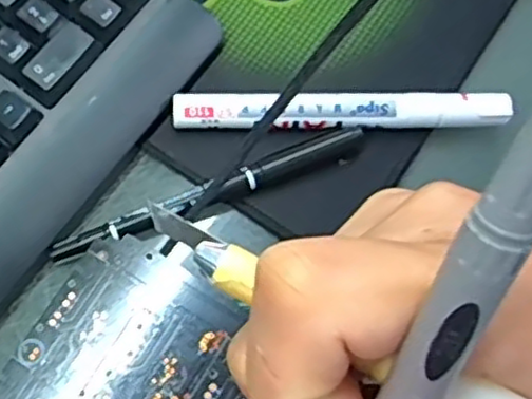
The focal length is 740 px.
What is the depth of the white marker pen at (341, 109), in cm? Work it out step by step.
Opposite edges: (171, 111), (513, 111)
Physical size across the line of sight ≈ 14.9 cm
Size in pixels = 513 − 171 = 342 px
Depth = focal length × physical size ÷ size in pixels = 740 × 14.9 ÷ 342 = 32.2 cm
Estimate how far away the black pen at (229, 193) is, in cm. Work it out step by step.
Opposite edges: (50, 259), (363, 133)
Physical size across the line of sight ≈ 14.3 cm
Size in pixels = √((363 − 50)² + (259 − 133)²) = 337 px
Depth = focal length × physical size ÷ size in pixels = 740 × 14.3 ÷ 337 = 31.4 cm
